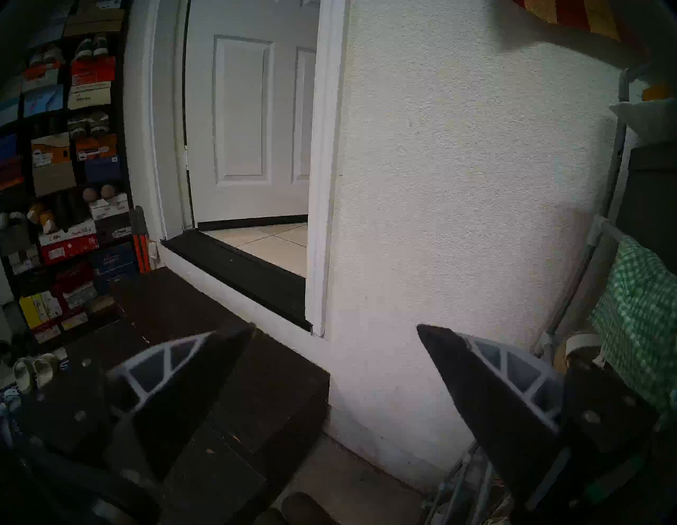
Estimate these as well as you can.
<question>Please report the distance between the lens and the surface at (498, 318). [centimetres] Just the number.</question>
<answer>40</answer>
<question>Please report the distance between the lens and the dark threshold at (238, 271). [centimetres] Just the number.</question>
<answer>86</answer>
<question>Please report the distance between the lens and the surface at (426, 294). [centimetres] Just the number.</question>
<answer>46</answer>
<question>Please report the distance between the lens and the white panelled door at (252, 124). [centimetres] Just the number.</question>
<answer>106</answer>
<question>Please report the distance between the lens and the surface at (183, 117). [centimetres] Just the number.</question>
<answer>93</answer>
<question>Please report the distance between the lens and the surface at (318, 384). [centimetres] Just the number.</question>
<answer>66</answer>
